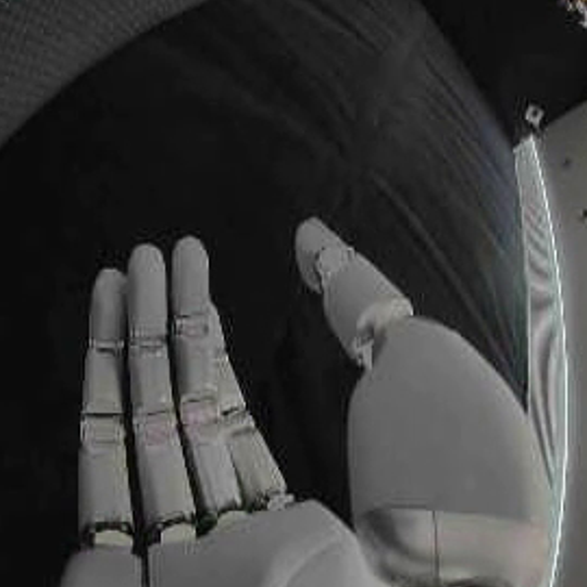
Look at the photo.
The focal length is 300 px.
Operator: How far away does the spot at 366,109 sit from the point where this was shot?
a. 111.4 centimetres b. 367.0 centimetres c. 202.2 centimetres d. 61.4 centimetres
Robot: a.
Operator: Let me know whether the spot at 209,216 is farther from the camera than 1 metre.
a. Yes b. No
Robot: b.
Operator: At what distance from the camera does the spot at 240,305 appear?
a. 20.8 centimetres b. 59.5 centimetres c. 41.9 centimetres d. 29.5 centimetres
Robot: b.
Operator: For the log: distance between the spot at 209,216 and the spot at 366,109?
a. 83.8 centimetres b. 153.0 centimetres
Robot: a.
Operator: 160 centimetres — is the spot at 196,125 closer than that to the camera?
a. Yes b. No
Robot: a.
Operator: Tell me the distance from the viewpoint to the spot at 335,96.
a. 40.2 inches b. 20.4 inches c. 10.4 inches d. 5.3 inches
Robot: a.
